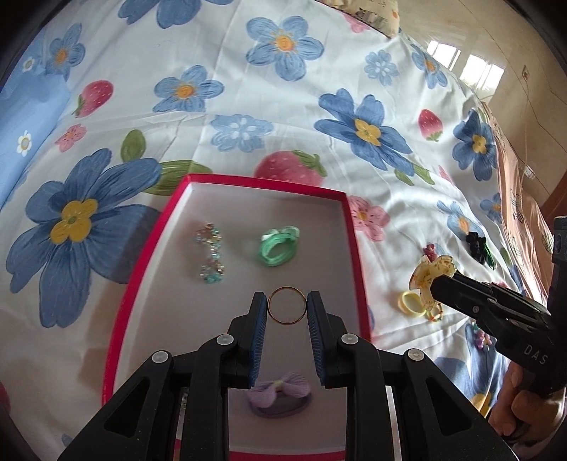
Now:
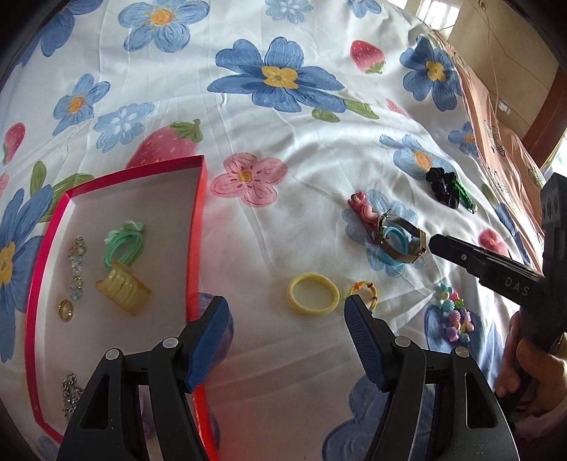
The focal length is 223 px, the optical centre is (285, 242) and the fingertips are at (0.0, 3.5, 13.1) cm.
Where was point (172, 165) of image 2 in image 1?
[314, 191]
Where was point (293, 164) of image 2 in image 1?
[392, 215]
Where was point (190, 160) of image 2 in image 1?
[332, 193]
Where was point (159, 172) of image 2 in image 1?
[301, 192]
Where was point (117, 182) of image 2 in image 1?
[255, 186]
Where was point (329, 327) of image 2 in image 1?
[421, 325]
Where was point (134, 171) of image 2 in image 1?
[275, 183]
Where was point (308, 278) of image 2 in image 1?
[409, 294]
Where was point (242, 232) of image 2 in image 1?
[369, 257]
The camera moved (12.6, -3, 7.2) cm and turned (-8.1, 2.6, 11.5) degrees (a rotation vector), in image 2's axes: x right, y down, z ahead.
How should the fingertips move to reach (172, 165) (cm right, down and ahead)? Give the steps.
Match in image 1: (314, 191)
Lens distortion: too large to triangulate
Depth ≈ 19.9 cm
Right of the camera ≈ -11.8 cm
Down from the camera ≈ -8.0 cm
Offset = (right, down, depth) - fingertips = (-11.8, -8.0, 19.9) - (0.0, 3.5, 13.1) = (-11.8, -11.5, 6.8) cm
Between the fingers? no
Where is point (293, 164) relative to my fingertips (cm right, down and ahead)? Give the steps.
Match in image 1: (392, 215)
Lens distortion: too large to triangulate
Depth ≈ 23.8 cm
Right of the camera ≈ 0.9 cm
Down from the camera ≈ -8.8 cm
Offset = (right, down, depth) - fingertips = (0.9, -8.8, 23.8) - (0.0, 3.5, 13.1) = (0.9, -12.3, 10.7) cm
Between the fingers? no
